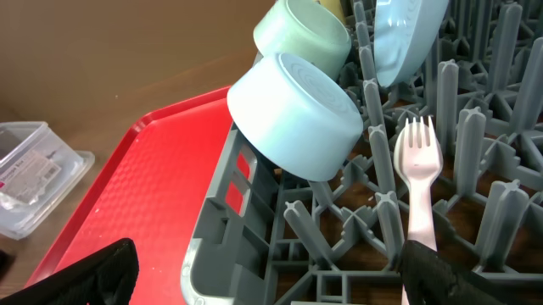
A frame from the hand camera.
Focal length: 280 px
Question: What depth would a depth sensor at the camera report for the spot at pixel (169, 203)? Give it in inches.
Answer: Approximately 14 inches.

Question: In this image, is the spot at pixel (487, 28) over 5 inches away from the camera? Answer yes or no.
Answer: Yes.

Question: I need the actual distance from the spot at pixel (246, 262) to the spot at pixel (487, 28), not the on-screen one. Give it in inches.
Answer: Approximately 13 inches.

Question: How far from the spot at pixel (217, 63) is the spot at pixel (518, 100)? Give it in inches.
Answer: Approximately 21 inches.

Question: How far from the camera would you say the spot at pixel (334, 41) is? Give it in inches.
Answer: Approximately 11 inches.

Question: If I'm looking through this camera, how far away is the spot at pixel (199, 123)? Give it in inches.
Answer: Approximately 18 inches.

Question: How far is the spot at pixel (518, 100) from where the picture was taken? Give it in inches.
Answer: Approximately 8 inches.

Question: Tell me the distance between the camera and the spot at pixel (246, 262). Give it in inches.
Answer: Approximately 8 inches.

